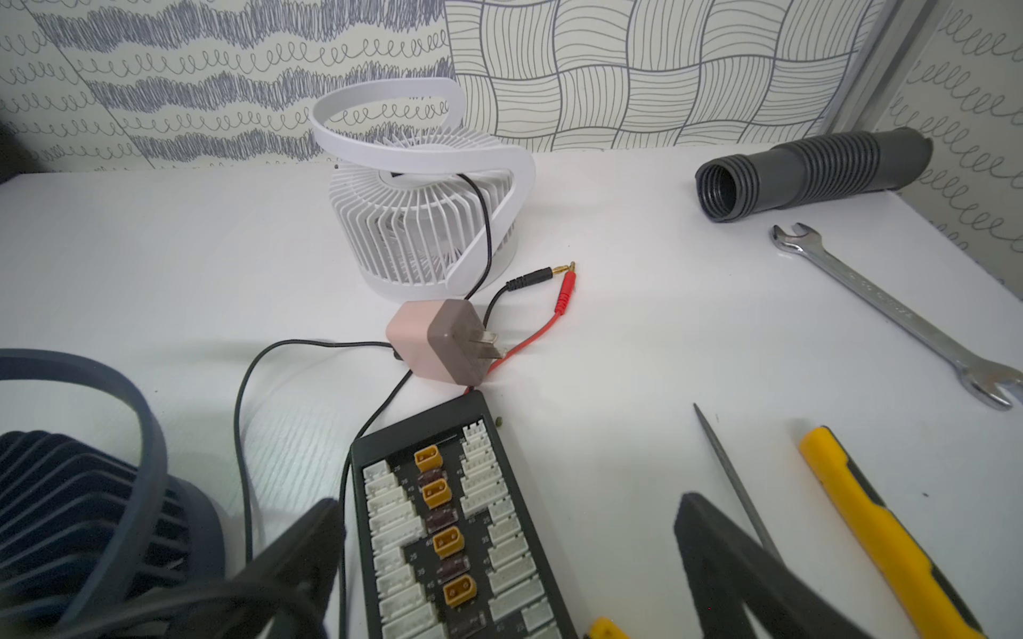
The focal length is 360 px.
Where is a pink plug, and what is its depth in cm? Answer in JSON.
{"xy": [437, 340], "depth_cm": 17.2}
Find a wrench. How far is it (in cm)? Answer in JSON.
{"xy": [886, 309], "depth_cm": 22.4}
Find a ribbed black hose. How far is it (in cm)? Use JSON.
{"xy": [808, 172], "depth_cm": 27.3}
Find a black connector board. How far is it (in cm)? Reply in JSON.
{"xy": [453, 531], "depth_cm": 14.8}
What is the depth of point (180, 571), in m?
0.135
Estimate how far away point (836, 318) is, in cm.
22.7
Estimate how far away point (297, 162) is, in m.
0.461
